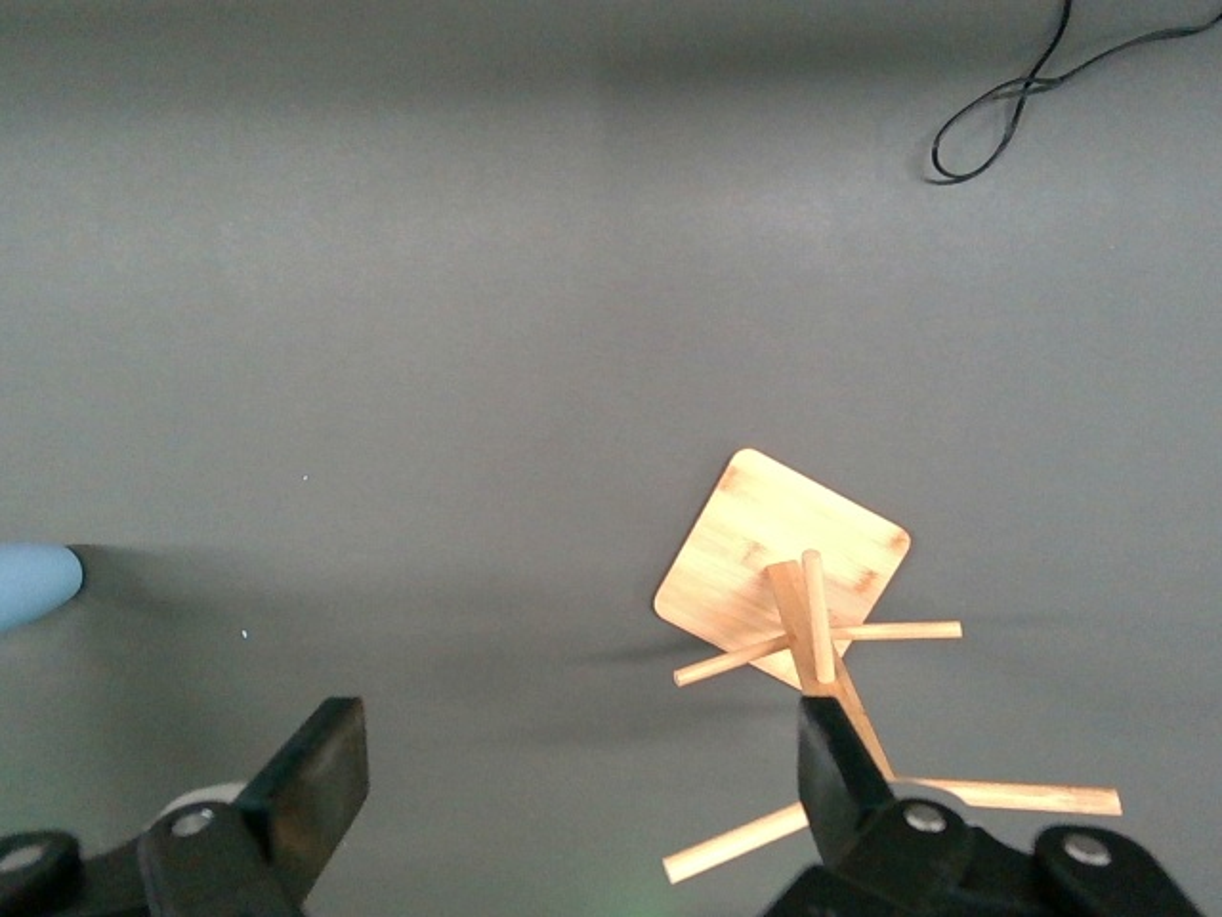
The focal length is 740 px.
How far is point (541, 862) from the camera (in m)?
0.68
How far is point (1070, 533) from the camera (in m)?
0.59
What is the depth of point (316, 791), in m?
0.13
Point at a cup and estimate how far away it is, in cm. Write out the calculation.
Pixel: (29, 585)
Edges: (42, 545), (42, 616)
Size in the image = 616 - 545 = 71 px
True size ≈ 6.0 cm
Distance from the camera = focal length · true size / size in the image = 740 · 6.0 / 71 = 62.5 cm
